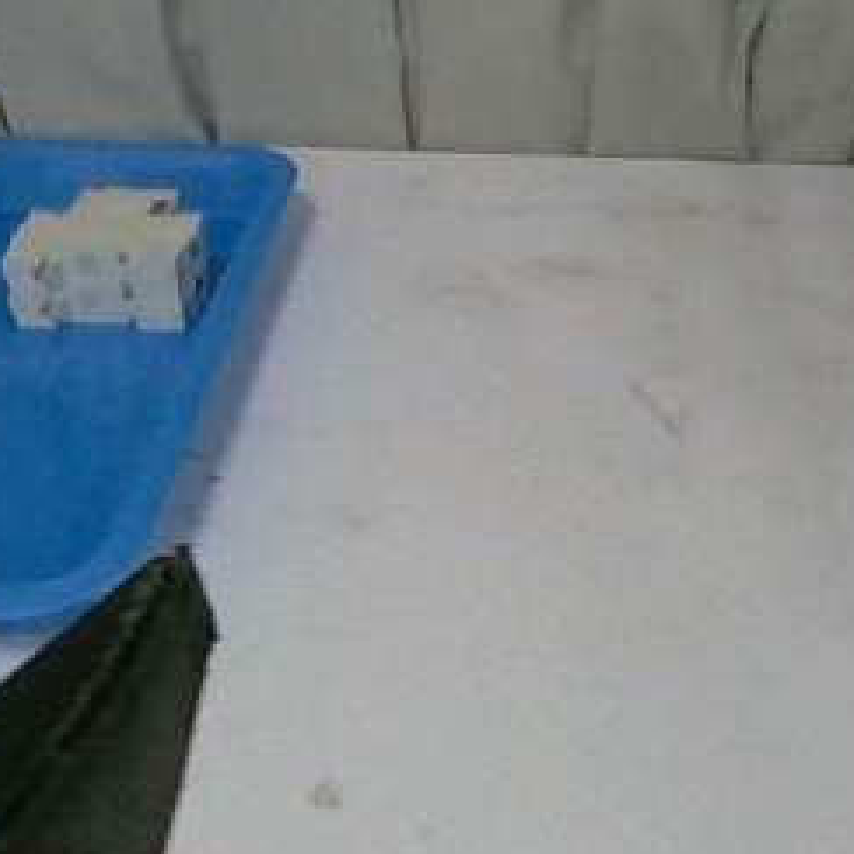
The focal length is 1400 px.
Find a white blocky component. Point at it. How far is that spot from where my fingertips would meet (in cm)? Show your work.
Where the fingertips would meet: pixel (688, 566), depth ≈ 10.2 cm
White blocky component: pixel (120, 253), depth ≈ 59.3 cm
Forward = object depth - fingertip depth = 59.3 - 10.2 = 49.1 cm
Right of the fingertips ≈ -19.8 cm
Down from the fingertips ≈ -2.9 cm
Distance = sqrt(forward^2 + right^2 + down^2) = sqrt(49.1^2 + (-19.8)^2 + (-2.9)^2) = 53.0 cm
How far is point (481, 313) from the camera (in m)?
0.631
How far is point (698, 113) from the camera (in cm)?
74.7
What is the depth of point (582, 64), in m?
0.742
